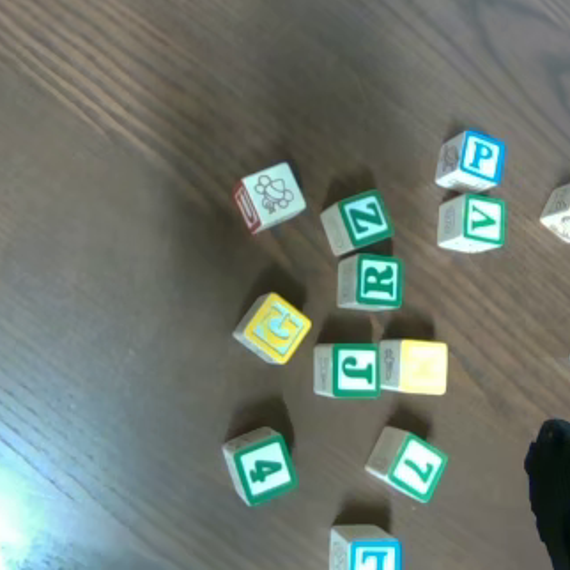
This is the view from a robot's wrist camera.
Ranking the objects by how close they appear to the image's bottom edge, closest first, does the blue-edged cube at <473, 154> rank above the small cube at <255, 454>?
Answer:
no
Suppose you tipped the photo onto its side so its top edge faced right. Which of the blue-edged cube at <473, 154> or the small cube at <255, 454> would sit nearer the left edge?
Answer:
the small cube
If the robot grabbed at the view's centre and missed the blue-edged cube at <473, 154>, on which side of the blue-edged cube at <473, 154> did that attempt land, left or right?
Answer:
left
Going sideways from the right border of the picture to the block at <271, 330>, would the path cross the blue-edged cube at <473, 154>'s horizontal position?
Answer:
yes
